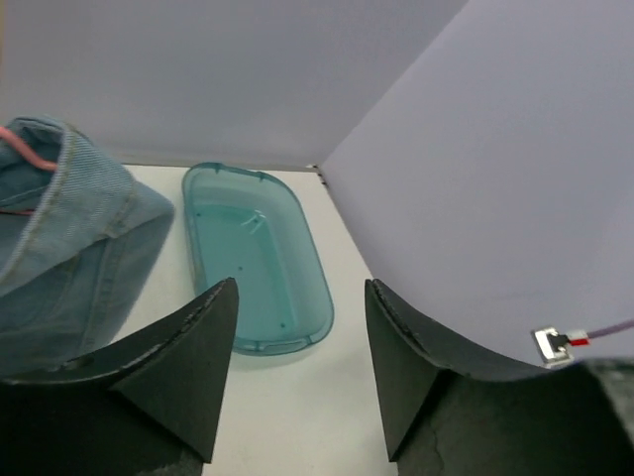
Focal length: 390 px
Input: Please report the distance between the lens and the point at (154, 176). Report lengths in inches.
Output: 29.6 inches
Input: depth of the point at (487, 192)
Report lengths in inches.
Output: 31.7 inches
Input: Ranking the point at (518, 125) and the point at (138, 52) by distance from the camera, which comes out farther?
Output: the point at (518, 125)
